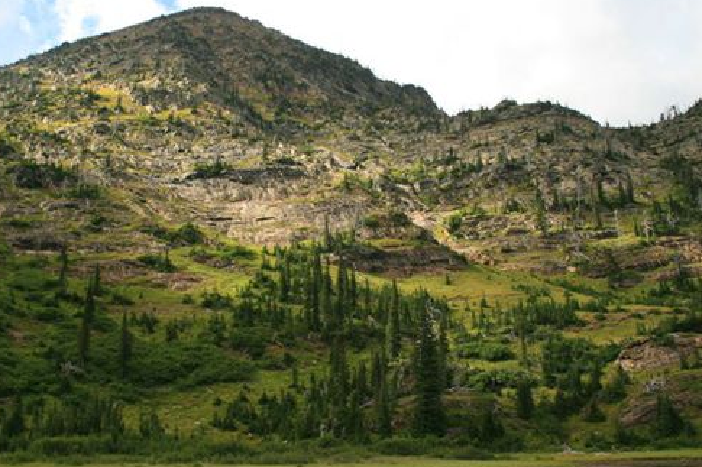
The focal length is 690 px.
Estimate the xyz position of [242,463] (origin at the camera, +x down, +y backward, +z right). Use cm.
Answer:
(2498, -7382, -1177)

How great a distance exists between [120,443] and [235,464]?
15339 millimetres

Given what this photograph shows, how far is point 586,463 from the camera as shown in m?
70.1

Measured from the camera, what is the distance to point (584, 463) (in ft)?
230

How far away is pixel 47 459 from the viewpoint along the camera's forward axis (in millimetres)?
70322

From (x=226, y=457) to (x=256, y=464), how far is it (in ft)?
13.6

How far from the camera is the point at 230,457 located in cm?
7470

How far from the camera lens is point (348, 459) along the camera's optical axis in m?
73.8

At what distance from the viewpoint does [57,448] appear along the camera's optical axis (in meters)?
73.4

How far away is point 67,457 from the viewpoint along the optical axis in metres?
70.7

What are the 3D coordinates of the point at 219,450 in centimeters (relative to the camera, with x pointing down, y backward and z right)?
(2482, -7762, -1503)

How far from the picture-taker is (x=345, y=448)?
78.5 metres

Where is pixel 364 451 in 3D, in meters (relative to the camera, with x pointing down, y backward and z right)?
(24.51, -76.86, 1.41)

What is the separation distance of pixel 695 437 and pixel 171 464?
59.0 metres

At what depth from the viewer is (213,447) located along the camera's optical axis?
256 feet

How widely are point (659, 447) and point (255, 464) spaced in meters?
46.3
